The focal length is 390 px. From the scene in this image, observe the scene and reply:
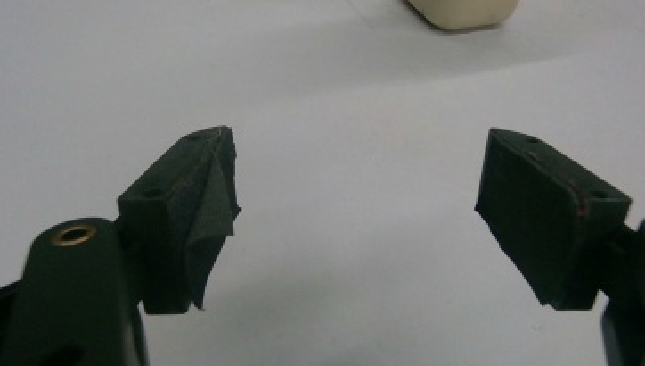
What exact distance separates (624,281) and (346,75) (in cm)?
21.0

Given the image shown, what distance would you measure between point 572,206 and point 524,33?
0.297 meters

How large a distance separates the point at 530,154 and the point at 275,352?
11.1cm

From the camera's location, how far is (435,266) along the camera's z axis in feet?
0.563

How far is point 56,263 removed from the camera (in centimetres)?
6.6

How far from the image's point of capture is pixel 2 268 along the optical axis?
15.8 cm

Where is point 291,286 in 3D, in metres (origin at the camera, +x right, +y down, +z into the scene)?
(-0.013, 0.043, 0.161)

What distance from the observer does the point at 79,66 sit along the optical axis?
24.0cm

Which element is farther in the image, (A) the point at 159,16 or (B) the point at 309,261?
(A) the point at 159,16

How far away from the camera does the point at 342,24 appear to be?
0.298 meters

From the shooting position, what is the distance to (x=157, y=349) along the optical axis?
0.467 feet

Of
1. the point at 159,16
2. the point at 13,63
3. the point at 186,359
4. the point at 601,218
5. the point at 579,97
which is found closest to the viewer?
the point at 601,218

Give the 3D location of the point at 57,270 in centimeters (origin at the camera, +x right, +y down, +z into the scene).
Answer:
(-4.3, 1.4, 6.4)

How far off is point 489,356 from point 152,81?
0.230 metres

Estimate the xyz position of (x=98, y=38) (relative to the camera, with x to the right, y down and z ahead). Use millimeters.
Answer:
(-148, -96, 261)

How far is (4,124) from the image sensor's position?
0.676ft

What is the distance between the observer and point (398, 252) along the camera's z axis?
0.175 m

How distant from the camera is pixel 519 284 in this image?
0.553 ft

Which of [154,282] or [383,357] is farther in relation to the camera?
[383,357]

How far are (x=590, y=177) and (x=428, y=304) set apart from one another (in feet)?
0.318

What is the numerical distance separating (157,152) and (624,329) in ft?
0.649

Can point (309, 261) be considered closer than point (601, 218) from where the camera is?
No

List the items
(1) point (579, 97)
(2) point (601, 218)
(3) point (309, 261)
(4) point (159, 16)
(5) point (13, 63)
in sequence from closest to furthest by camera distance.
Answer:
(2) point (601, 218) → (3) point (309, 261) → (5) point (13, 63) → (1) point (579, 97) → (4) point (159, 16)
